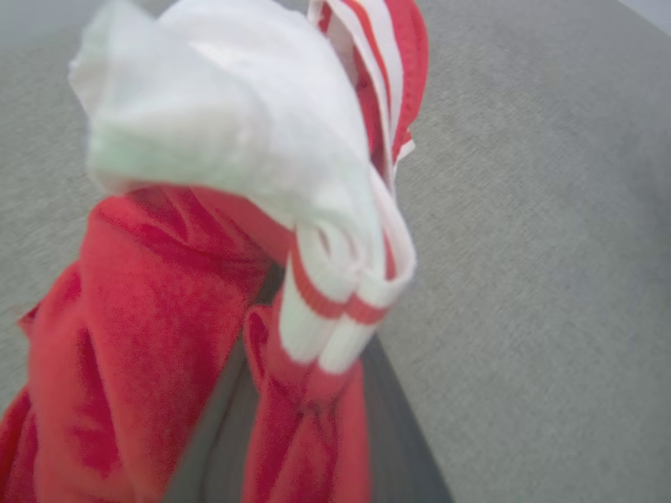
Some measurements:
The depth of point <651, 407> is 176 millimeters.
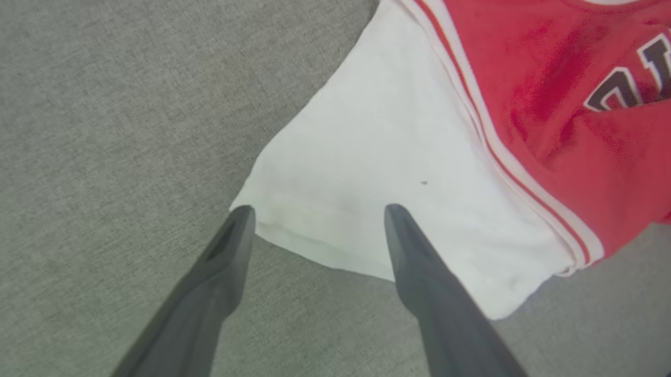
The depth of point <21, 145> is 137 millimeters.
